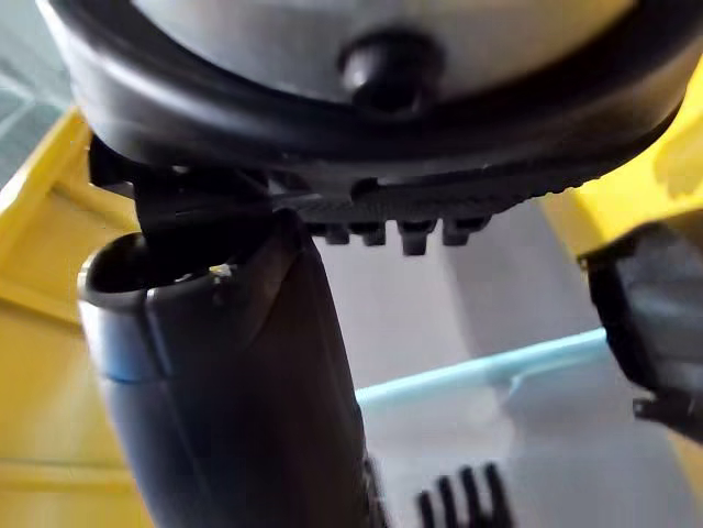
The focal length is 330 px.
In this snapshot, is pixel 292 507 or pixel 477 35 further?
pixel 292 507

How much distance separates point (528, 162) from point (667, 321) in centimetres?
17.9

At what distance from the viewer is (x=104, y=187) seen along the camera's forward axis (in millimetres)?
68

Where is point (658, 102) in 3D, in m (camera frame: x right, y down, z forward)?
(0.055, -0.031, 0.060)

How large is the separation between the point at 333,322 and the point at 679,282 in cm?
18.7

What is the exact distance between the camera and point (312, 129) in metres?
0.057

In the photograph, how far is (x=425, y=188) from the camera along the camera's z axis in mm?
72

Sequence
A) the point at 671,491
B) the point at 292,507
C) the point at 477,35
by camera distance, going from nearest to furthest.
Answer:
the point at 477,35 → the point at 292,507 → the point at 671,491

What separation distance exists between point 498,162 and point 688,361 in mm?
205

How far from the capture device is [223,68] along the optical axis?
54 millimetres

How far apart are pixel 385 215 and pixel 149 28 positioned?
56mm

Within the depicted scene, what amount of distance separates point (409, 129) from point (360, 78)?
12 millimetres

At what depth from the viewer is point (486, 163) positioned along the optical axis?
63 mm

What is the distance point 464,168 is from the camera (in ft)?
0.212

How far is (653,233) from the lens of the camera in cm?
16.6

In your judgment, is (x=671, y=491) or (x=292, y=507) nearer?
(x=292, y=507)

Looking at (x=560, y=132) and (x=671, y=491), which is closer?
(x=560, y=132)

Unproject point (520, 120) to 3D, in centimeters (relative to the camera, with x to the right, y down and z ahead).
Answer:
(2.8, -2.6, 5.8)

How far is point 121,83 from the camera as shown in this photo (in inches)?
2.16

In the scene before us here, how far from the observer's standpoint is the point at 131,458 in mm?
62

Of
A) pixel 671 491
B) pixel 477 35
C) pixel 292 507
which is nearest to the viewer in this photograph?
pixel 477 35

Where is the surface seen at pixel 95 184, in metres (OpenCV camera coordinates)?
(-0.053, -0.017, 0.066)
